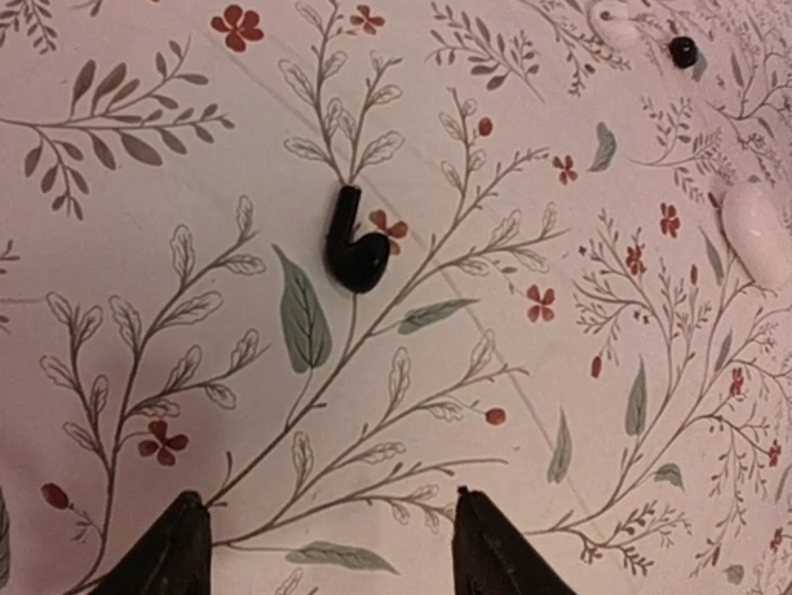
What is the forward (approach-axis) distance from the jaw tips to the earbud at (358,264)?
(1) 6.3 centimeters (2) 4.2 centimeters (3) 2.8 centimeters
(1) 6.3 centimeters
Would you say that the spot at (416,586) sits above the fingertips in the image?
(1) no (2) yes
(1) no
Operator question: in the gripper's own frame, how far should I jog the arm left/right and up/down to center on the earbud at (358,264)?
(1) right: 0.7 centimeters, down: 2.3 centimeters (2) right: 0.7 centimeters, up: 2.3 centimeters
(2) right: 0.7 centimeters, up: 2.3 centimeters
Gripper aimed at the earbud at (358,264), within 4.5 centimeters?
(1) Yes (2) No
(1) Yes
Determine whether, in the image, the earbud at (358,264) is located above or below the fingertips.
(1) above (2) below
(1) above
